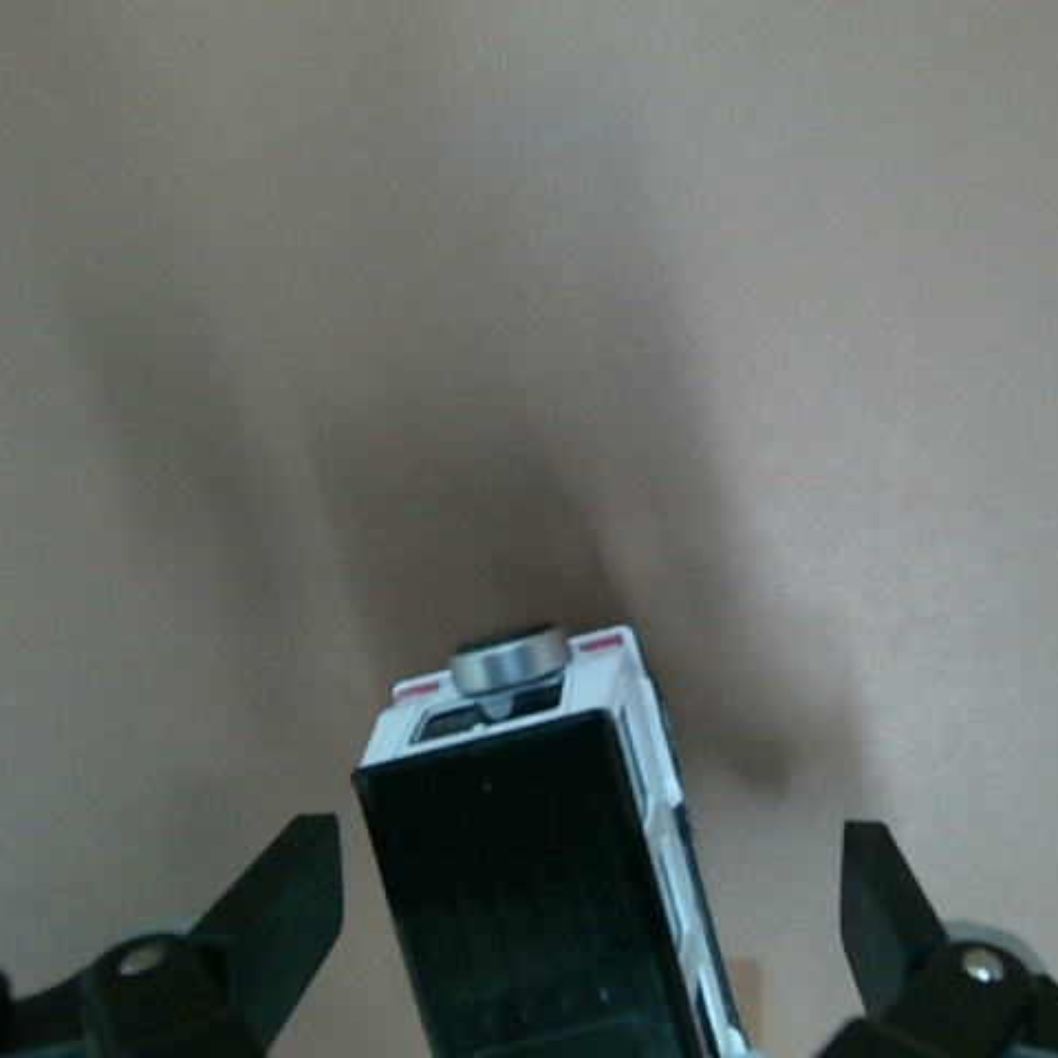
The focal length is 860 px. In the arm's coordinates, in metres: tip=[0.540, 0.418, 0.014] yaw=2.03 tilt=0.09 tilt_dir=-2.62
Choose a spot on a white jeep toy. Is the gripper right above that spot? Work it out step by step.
White jeep toy: at (534, 871)
Where the gripper would land: (599, 842)
Offset right in the image ≈ -0.007 m
Offset up in the image ≈ 0.010 m (as if seen from straight overhead; perspective puts the point's pixel below the landing spot)
Image right, in the arm's axes = (cos(yaw), sin(yaw)) = (cos(2.03), sin(2.03)) = (-0.443, 0.896)
Image up, in the arm's axes = (-sin(yaw), cos(yaw)) = (-0.896, -0.443)
Move = offset right × image right + offset up × image up = -0.007 × (-0.443, 0.896) + 0.010 × (-0.896, -0.443) = (-0.006, -0.011) m
Target = tip + move = (0.540, 0.418) + (-0.006, -0.011) = (0.534, 0.407) m
Distance to move = √((-0.006)² + (-0.011)²) = 0.013 m
Lined up (within 0.02 m)? 0.013 < 0.02, so yes
